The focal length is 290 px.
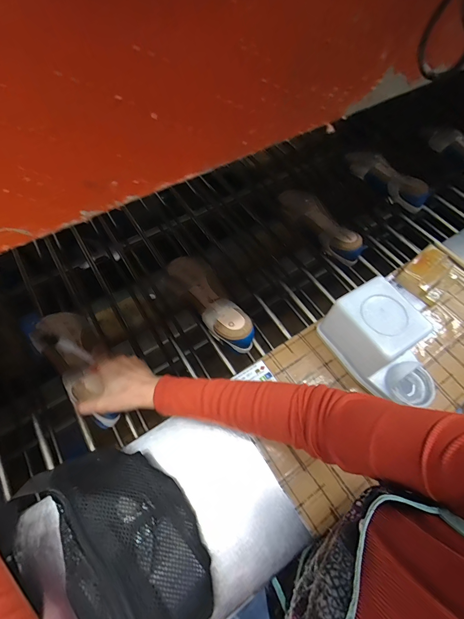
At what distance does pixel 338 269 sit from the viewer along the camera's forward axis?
65.3 cm

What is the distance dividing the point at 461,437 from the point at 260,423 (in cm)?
20.4

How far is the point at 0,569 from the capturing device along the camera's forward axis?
0.995 feet

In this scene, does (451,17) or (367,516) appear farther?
(367,516)

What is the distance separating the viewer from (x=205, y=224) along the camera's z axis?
1021 millimetres

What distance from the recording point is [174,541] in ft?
1.086

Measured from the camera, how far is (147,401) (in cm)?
39.9

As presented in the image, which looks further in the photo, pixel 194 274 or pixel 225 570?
pixel 194 274

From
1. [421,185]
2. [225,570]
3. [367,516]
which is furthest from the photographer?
[421,185]

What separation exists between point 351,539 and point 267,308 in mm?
396

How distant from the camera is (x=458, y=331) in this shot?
534mm

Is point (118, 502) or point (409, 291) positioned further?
point (409, 291)

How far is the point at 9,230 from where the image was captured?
0.132m

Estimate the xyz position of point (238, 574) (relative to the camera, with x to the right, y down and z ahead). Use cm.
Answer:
(0.8, 32.7, 36.2)

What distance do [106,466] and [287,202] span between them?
60.0 cm

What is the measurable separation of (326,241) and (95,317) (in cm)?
67.1

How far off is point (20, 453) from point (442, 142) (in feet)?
4.429

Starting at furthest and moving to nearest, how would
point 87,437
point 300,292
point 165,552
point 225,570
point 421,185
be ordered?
point 300,292
point 421,185
point 87,437
point 225,570
point 165,552

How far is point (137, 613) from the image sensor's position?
280mm

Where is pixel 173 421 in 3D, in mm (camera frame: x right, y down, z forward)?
(-90, 171, 446)

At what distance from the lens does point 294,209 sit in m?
0.662

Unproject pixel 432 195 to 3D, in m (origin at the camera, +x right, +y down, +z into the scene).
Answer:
(0.532, -0.301, 0.775)

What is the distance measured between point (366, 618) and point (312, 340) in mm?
354
